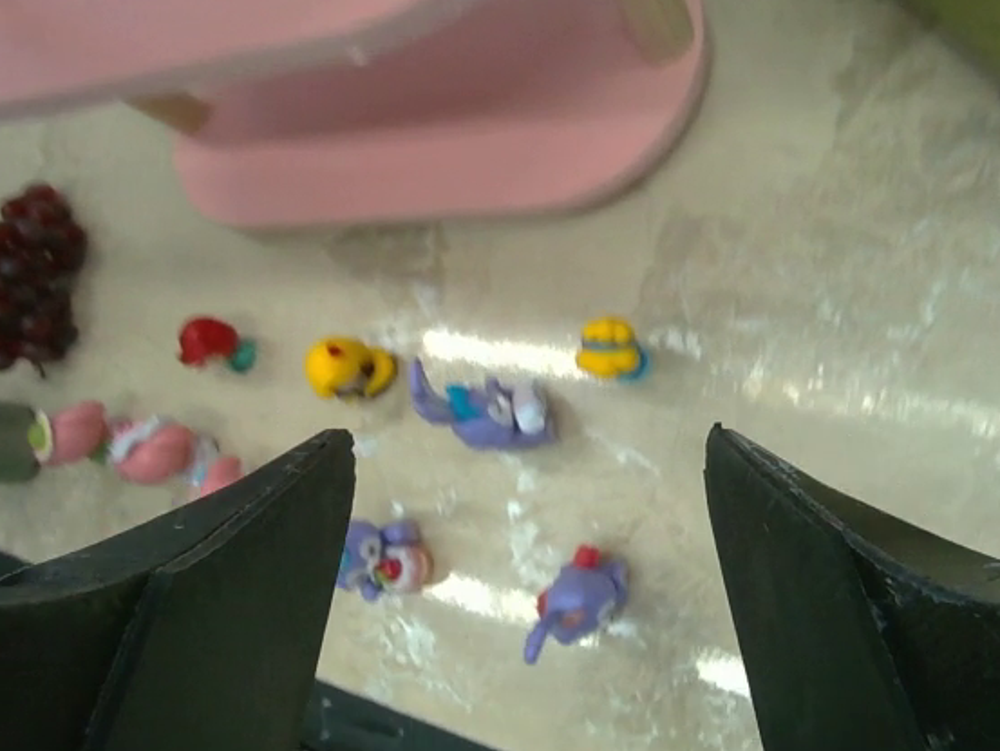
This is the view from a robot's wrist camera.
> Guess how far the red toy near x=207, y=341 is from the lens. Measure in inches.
Approximately 17.9 in.
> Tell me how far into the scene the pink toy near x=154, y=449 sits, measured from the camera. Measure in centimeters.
It's about 44.6 cm away.
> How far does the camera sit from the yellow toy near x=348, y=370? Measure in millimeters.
401 mm, roughly.
